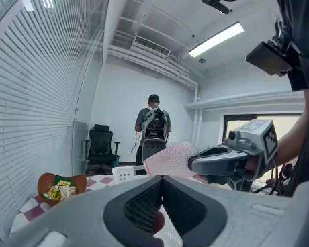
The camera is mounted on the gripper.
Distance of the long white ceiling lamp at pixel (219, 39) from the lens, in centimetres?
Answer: Approximately 130.4 cm.
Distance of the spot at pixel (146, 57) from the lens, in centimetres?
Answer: Approximately 227.3 cm.
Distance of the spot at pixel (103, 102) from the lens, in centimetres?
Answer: Approximately 236.0 cm.
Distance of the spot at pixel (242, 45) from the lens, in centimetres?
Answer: Approximately 161.6 cm.
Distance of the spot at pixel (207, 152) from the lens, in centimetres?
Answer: Approximately 16.8 cm.
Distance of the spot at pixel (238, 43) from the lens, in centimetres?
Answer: Approximately 162.6 cm.
